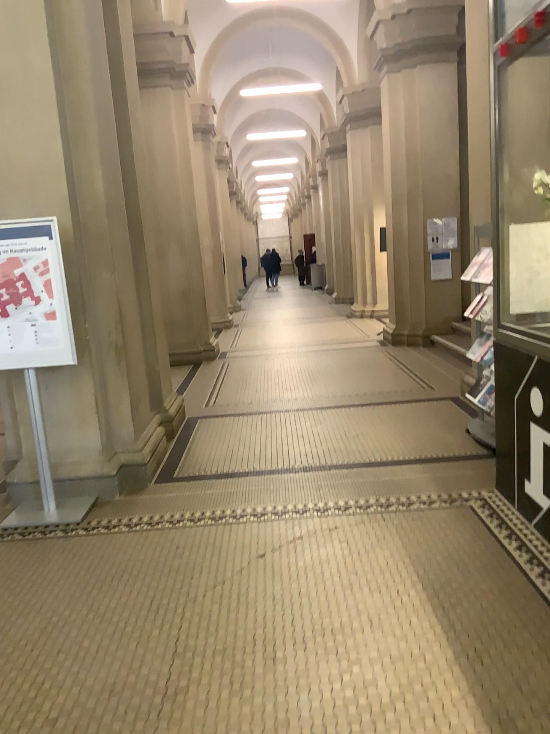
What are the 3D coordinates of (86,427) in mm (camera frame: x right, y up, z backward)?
(-1264, -459, -4086)

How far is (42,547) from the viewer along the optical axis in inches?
134

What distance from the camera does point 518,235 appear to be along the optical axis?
3.56m

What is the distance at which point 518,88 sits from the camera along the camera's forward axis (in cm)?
420

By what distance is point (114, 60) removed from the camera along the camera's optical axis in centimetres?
423

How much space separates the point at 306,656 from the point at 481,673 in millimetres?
627

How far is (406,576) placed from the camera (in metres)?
2.80

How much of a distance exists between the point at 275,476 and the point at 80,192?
2.29 m

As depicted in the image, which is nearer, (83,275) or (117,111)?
(83,275)

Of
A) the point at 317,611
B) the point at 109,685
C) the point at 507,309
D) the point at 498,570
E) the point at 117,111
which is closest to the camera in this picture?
the point at 109,685

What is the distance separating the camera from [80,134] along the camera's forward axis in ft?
12.8

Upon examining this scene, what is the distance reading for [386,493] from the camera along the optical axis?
3789 mm

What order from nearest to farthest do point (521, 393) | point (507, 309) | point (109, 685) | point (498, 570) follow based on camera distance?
point (109, 685)
point (498, 570)
point (521, 393)
point (507, 309)

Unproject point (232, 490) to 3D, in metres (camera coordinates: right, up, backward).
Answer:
(-0.28, -0.87, -4.03)

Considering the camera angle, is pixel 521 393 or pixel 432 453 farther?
pixel 432 453

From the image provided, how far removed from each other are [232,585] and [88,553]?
2.99ft

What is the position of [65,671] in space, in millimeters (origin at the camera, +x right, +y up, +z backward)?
(-790, -1184, -2307)

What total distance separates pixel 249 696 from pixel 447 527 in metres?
1.55

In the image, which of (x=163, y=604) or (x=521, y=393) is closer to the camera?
(x=163, y=604)

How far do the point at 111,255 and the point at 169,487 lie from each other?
1626mm

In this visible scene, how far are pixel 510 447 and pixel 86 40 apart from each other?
3674mm

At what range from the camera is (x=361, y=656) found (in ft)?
7.45

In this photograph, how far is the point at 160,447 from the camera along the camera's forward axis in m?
4.62
